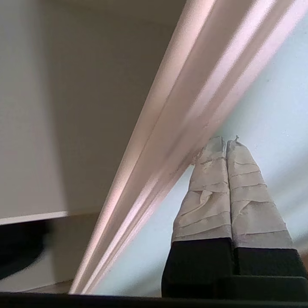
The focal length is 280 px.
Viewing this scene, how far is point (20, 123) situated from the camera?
1.521 feet

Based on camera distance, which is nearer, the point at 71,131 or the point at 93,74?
the point at 71,131

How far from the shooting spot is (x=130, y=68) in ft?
2.02

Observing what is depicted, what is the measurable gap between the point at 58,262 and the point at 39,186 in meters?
0.45

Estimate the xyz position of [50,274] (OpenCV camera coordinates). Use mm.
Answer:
(-260, 308, 744)

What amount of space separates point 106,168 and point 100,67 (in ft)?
0.80

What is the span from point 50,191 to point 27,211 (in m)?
0.04

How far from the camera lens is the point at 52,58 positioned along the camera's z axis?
568 millimetres

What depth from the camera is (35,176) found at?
1.370 ft

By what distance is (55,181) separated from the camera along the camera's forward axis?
421 mm

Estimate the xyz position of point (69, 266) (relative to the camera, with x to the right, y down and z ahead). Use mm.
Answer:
(-224, 305, 783)

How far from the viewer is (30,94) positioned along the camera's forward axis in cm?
50.5

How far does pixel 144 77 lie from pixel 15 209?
364mm

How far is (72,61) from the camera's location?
580 millimetres

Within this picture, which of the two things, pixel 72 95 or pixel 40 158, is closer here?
pixel 40 158

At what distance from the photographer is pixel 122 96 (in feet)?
1.86

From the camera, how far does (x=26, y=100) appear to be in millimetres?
494

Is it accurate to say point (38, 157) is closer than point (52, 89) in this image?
Yes

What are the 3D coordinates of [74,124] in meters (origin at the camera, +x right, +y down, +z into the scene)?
(-0.130, -0.049, 0.494)

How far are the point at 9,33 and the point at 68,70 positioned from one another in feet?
0.41

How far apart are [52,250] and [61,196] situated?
16.91 inches
